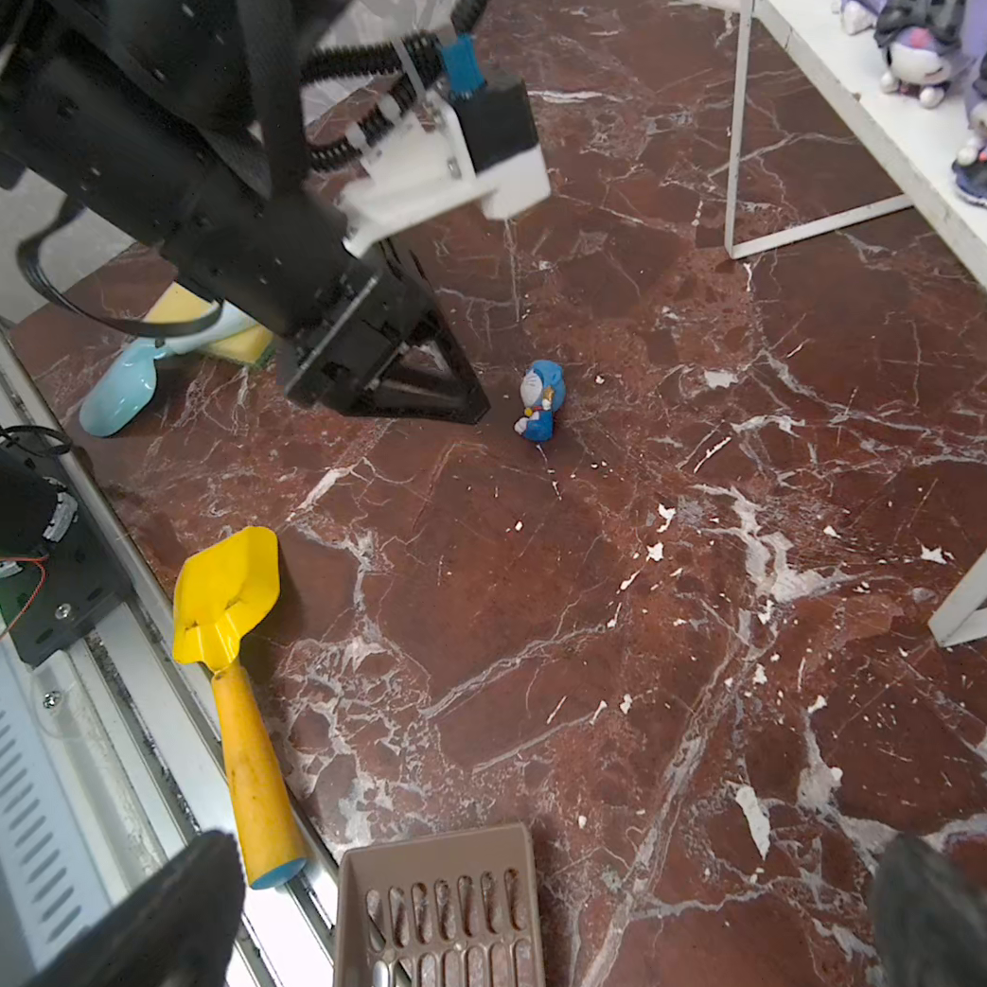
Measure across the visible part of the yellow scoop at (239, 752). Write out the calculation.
True size ≈ 19.0 cm
Edges: (220, 542), (252, 886)
Size in the image = √((252 - 220)² + (886 - 542)²) = 345 px
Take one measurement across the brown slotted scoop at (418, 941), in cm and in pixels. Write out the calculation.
True size ≈ 8.7 cm
Edges: (336, 941), (537, 941)
Size in the image = 537 - 336 = 201 px
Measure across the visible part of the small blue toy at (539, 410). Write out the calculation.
True size ≈ 4.8 cm
Edges: (535, 441), (547, 361)
Size in the image = √((547 - 535)² + (441 - 361)²) = 81 px
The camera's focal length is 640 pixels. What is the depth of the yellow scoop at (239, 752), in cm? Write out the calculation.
Distance = focal length · true size / size in the image = 640 · 19.0 / 345 = 35.2 cm
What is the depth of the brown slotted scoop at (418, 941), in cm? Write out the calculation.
Distance = focal length · true size / size in the image = 640 · 8.7 / 201 = 27.7 cm
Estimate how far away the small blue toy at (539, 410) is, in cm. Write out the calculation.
Distance = focal length · true size / size in the image = 640 · 4.8 / 81 = 37.9 cm
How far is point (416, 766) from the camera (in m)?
0.326
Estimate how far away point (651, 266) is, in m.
0.480
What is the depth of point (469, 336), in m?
0.477
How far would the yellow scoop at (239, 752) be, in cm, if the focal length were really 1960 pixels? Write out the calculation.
Distance = focal length · true size / size in the image = 1960 · 19.0 / 345 = 107.9 cm
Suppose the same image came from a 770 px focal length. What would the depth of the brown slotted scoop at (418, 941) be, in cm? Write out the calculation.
Distance = focal length · true size / size in the image = 770 · 8.7 / 201 = 33.3 cm
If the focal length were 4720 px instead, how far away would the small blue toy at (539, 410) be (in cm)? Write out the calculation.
Distance = focal length · true size / size in the image = 4720 · 4.8 / 81 = 279.7 cm
